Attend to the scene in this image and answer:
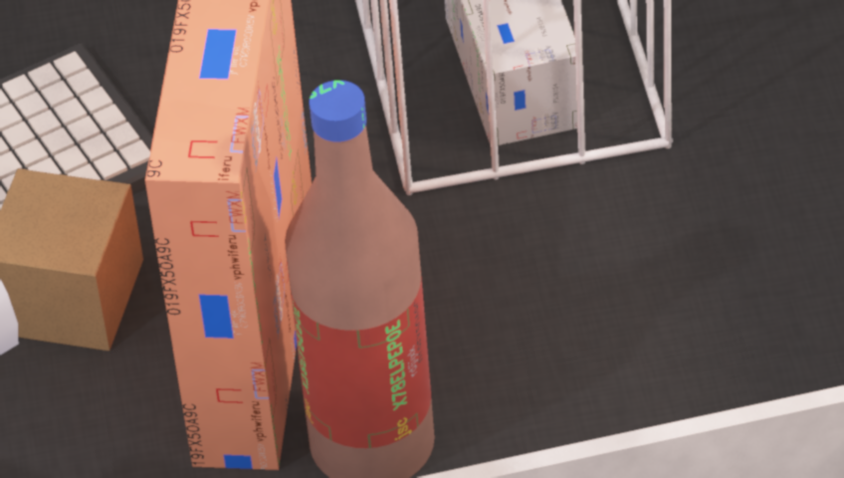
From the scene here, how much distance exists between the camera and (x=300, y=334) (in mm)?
2126

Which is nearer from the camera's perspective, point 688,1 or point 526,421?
point 526,421

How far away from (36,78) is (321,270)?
0.426 meters

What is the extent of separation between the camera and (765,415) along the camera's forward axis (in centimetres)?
207.3

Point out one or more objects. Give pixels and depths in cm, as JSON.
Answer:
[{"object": "bottle", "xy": [357, 305], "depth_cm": 207.4}]

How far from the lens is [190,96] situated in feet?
6.772

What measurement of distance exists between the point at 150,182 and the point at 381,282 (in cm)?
14.4

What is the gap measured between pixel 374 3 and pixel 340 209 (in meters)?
0.346

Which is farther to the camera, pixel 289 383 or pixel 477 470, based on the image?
pixel 289 383

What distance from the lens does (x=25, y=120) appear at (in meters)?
2.399

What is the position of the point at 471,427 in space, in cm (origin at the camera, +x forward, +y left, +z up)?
(223.0, -3.0, -11.5)

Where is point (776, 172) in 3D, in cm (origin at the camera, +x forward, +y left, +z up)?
(235.3, -22.8, 4.2)

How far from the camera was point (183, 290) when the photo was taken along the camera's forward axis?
2095 mm

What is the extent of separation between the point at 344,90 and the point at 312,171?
0.371m

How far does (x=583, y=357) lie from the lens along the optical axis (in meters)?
2.262

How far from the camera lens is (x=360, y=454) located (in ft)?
7.149

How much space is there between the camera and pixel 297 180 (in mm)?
2258

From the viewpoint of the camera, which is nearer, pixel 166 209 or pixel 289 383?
pixel 166 209
